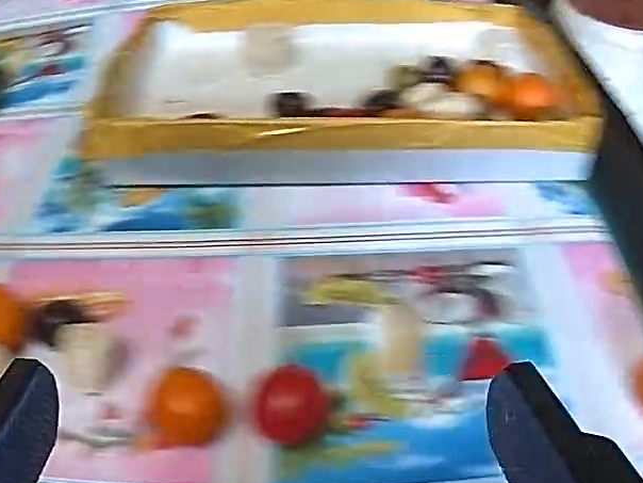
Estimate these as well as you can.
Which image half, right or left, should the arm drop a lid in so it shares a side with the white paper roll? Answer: right
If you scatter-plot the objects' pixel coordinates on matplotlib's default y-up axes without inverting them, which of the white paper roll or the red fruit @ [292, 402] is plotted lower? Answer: the white paper roll
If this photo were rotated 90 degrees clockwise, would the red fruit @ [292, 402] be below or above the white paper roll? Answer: above
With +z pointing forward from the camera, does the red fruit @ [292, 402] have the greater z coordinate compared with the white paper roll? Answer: no
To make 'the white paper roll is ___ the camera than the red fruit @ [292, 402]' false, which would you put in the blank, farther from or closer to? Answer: closer to
